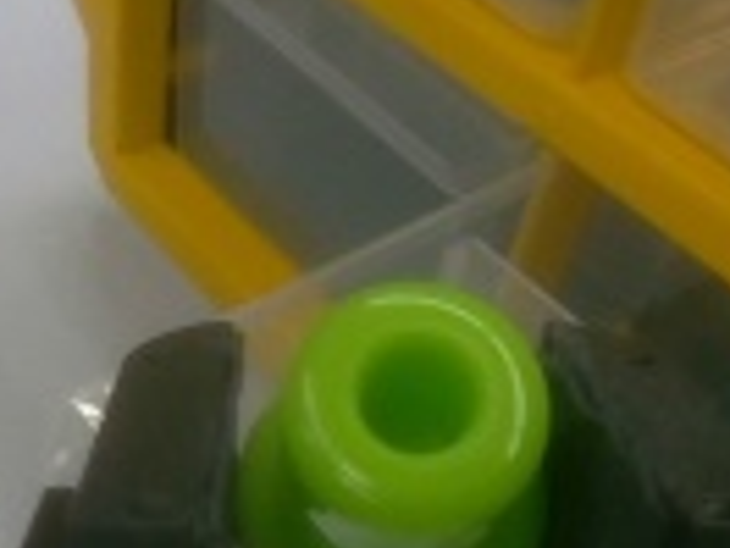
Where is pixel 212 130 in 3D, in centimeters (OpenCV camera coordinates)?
(-3.9, -3.6, 30.4)

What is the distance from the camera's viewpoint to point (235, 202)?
0.310m

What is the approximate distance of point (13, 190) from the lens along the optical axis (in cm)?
33.7

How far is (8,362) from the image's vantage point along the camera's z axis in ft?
0.958

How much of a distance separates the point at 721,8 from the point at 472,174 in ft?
0.172

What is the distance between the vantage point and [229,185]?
308mm

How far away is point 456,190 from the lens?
0.219 meters

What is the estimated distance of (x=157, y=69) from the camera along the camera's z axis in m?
0.309

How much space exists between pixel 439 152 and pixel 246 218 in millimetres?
97

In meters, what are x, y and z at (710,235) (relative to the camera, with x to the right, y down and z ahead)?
(0.053, -0.006, 0.189)

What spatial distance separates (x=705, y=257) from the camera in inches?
7.51

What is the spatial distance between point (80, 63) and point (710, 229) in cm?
25.0

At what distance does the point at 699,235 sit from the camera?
0.191 m

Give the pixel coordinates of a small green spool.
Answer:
[395,467]
